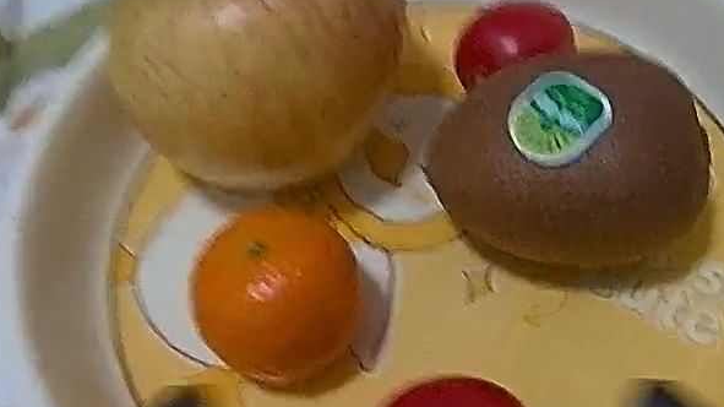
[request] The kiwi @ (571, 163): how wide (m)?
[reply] 0.063
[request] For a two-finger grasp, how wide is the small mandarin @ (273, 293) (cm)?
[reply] 3.7
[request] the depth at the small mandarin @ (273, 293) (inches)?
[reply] 7.2
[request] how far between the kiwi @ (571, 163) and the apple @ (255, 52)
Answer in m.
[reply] 0.070
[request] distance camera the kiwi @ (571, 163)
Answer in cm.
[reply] 18.7
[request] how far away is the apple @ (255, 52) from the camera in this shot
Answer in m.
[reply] 0.189
